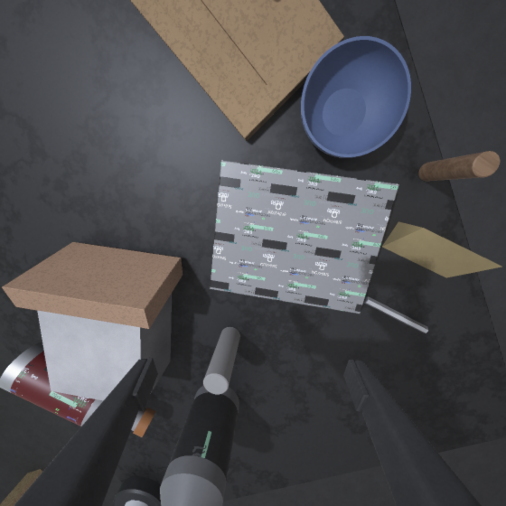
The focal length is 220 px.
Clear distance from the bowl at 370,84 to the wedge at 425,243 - 3.1 inches
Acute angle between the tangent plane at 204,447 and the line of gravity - 0°
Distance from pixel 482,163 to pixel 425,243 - 2.9 inches
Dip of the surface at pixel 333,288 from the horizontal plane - 0°
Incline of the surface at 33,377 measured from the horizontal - 43°
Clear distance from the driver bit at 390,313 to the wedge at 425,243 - 2.2 inches
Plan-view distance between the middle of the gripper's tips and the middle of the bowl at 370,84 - 6.3 inches
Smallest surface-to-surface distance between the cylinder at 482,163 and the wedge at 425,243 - 1.7 inches
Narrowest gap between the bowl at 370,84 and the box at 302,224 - 0.6 inches
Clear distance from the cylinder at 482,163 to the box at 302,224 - 1.3 inches
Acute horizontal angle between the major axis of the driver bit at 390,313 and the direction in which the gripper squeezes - 26°
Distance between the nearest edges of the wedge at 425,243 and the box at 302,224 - 0.6 inches
